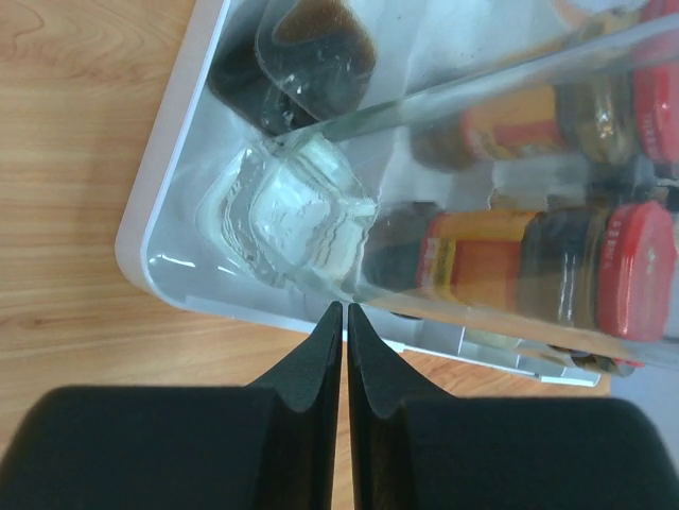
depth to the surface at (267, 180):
19.2 cm
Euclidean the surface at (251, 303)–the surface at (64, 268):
7.8 cm
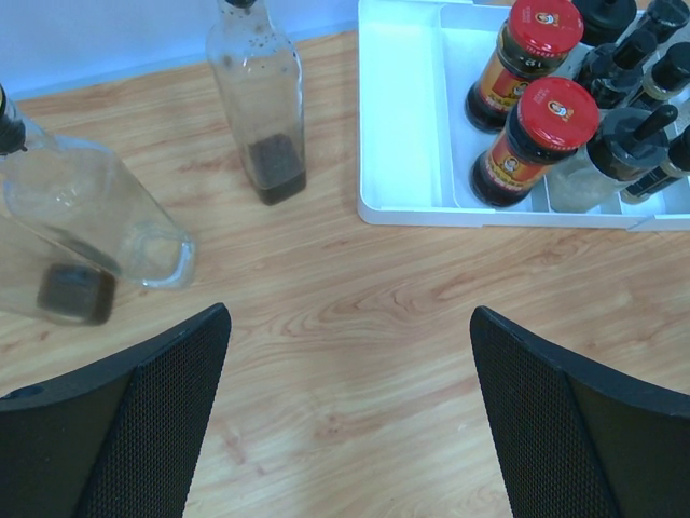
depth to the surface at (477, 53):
51.6 cm
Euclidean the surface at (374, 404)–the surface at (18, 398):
35.7 cm
